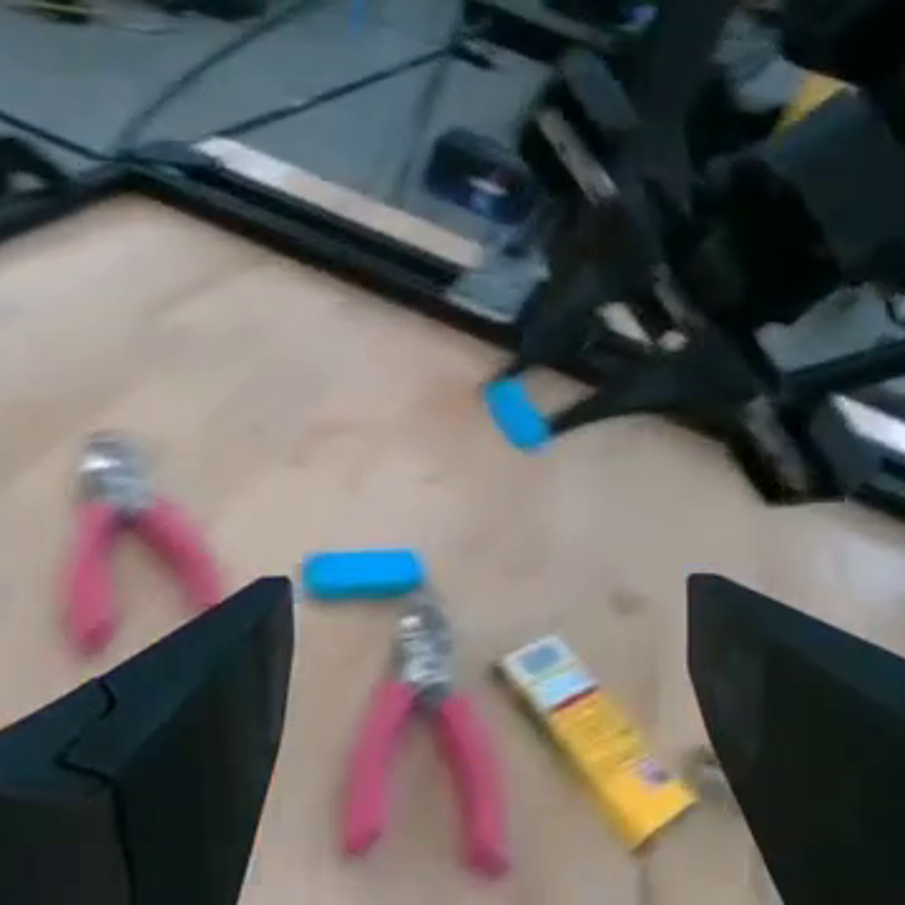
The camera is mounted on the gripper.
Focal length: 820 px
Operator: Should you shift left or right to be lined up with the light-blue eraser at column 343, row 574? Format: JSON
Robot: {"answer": "left"}
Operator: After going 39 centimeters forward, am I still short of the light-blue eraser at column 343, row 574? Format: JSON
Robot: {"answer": false}
